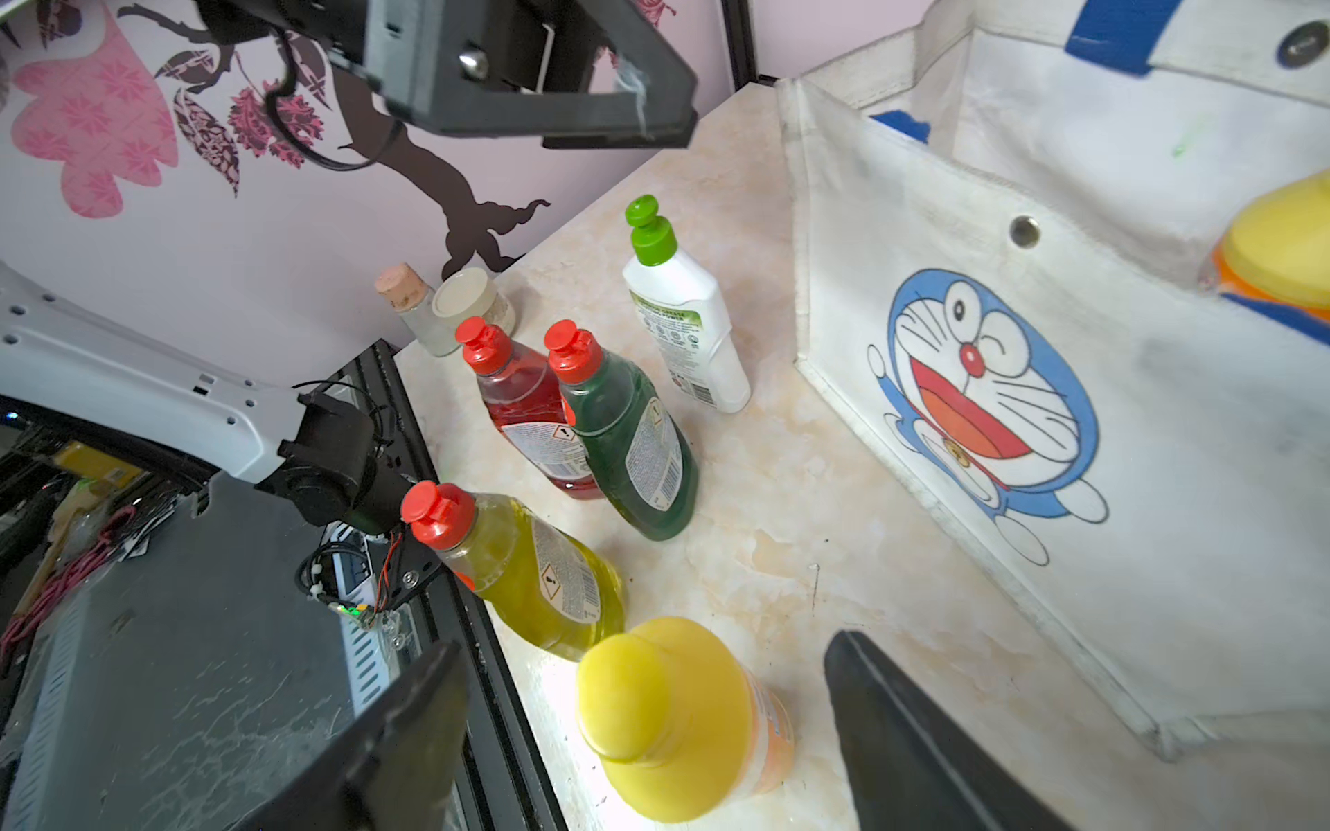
in camera coordinates (x right, y down, z forward), what is the position of the white bottle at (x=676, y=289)? use mm.
(21, -74, 337)
